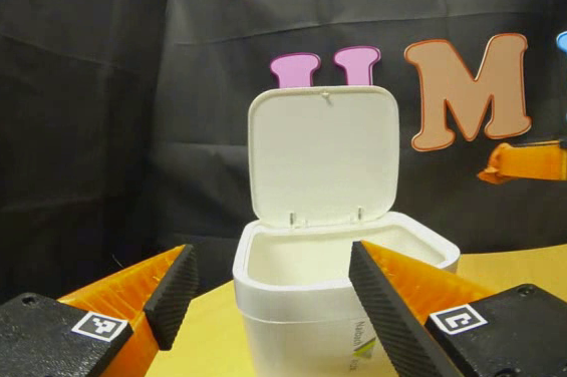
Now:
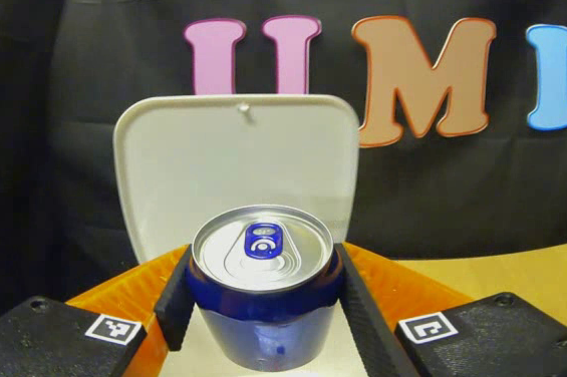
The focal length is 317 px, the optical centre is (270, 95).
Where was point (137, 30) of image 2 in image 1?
[231, 64]
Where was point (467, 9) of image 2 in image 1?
[499, 26]
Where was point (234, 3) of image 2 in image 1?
[309, 40]
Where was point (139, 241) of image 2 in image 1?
[253, 194]
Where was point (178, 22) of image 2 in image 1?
[264, 58]
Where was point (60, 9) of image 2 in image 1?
[160, 48]
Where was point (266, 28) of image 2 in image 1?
[336, 58]
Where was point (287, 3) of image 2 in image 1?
[352, 37]
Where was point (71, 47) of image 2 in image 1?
[172, 79]
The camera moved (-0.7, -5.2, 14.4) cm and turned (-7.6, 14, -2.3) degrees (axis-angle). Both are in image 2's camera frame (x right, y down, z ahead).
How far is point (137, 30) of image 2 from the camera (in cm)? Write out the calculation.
In image 1: (231, 64)
Lens distortion: too large to triangulate
Estimated depth ≈ 68.4 cm
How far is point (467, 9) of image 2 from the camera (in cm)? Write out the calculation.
In image 1: (499, 26)
Lens distortion: too large to triangulate
Estimated depth ≈ 54.1 cm
